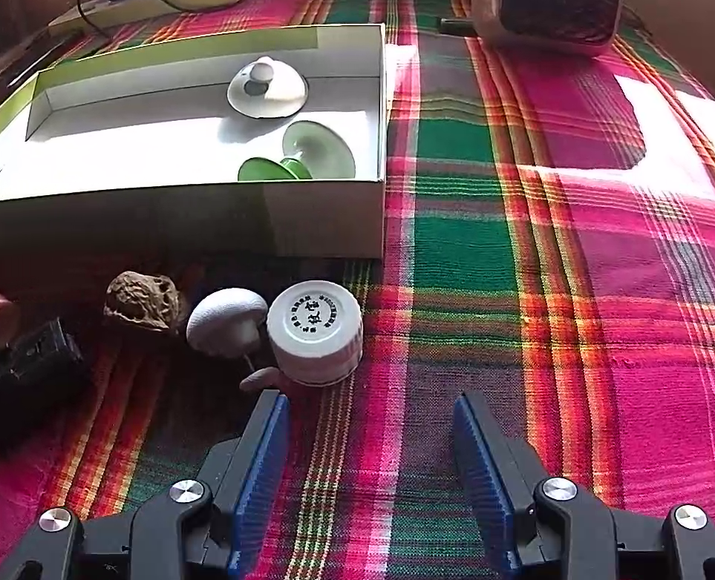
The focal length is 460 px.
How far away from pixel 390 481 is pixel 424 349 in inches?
1.70

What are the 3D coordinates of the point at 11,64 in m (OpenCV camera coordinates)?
(-0.377, -0.243, 0.344)

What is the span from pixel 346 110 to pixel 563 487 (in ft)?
0.669

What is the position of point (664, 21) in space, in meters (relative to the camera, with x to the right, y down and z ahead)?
(0.401, -0.355, 0.421)

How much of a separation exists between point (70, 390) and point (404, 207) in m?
0.140

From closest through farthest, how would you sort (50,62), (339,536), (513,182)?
1. (339,536)
2. (513,182)
3. (50,62)

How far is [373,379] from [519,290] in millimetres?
61

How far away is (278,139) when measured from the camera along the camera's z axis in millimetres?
211

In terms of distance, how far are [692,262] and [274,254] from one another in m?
0.175

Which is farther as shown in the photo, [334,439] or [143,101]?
[143,101]

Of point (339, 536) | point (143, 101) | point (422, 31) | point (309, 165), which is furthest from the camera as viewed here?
point (422, 31)

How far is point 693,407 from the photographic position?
0.390 feet

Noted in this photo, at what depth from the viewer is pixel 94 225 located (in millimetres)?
154

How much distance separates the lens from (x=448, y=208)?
0.179 m

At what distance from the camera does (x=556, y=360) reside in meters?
0.135

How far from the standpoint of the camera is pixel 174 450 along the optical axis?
12.0 cm

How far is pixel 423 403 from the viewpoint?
0.129 meters

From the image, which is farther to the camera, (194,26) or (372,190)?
(194,26)

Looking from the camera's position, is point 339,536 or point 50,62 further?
point 50,62

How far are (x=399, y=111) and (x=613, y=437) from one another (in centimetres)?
18.7

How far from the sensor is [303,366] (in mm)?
122

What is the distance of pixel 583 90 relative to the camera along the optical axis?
0.834 feet

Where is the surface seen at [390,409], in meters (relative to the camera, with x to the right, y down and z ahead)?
(0.010, 0.034, 0.128)
